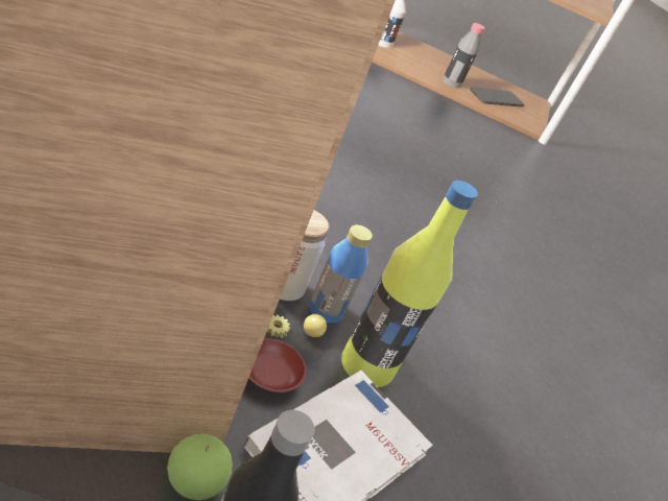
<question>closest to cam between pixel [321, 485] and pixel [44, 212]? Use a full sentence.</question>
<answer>The nearer to the camera, of pixel [321, 485] and pixel [44, 212], is pixel [44, 212].</answer>
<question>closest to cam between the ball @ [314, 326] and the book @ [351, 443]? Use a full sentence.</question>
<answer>The nearer to the camera, of the ball @ [314, 326] and the book @ [351, 443], is the book.</answer>
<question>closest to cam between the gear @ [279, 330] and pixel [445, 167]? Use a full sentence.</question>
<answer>The nearer to the camera, of the gear @ [279, 330] and pixel [445, 167], is the gear @ [279, 330].</answer>
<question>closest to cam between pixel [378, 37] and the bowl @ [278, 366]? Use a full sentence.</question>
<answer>The nearer to the camera, of pixel [378, 37] and the bowl @ [278, 366], is pixel [378, 37].</answer>
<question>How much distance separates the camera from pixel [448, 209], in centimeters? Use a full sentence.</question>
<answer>The distance from the camera to pixel [448, 209] is 73.9cm.</answer>
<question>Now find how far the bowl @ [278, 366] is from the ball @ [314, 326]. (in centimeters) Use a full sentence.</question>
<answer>A straight line from the ball @ [314, 326] to the bowl @ [278, 366] would be 7.9cm long.</answer>
